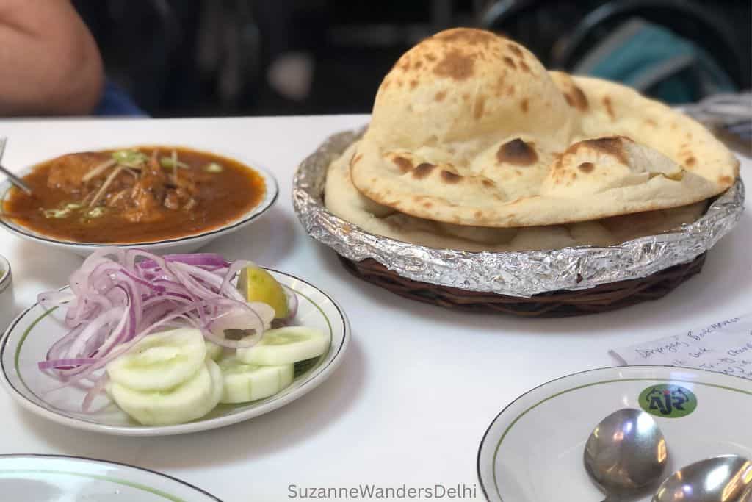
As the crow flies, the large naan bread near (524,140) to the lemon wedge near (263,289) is 23.7 cm.
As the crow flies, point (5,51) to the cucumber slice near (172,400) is 58.8 cm.
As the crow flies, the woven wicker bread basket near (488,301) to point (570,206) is 7.6 cm.
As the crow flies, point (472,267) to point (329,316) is 9.0 cm.
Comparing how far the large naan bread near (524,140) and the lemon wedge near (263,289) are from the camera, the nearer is the lemon wedge.
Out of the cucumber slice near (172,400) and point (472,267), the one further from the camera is point (472,267).
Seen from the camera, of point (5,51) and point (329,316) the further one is point (5,51).
